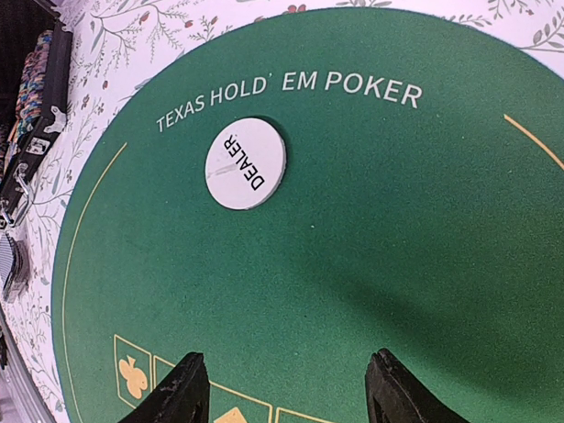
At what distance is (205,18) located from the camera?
19.3 cm

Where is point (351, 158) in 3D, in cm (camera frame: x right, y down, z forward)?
(3.0, -2.3, 13.2)

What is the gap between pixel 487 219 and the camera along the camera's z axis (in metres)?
0.104

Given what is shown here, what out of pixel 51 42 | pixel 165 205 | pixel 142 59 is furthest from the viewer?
pixel 51 42

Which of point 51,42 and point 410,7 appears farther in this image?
point 51,42

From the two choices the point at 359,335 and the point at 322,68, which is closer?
the point at 359,335

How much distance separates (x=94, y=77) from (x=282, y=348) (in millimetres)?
308

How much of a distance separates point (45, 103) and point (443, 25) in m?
0.369

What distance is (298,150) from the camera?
0.474ft

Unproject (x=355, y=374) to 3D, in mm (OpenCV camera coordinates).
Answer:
(32, 71, 120)

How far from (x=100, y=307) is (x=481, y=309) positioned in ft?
0.809

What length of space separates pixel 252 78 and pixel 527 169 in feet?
0.473

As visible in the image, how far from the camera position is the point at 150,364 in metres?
0.176

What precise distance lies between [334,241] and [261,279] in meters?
0.040

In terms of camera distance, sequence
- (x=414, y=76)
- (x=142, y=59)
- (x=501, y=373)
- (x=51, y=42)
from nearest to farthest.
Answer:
(x=501, y=373), (x=414, y=76), (x=142, y=59), (x=51, y=42)

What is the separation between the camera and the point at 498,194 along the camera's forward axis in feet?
0.337

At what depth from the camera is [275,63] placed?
157 mm

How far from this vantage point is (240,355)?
0.480ft

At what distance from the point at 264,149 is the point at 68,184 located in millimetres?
229

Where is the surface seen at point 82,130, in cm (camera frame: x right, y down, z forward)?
(-19.5, -7.8, 25.6)

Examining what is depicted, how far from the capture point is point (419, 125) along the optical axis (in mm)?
120

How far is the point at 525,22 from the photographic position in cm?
9.9
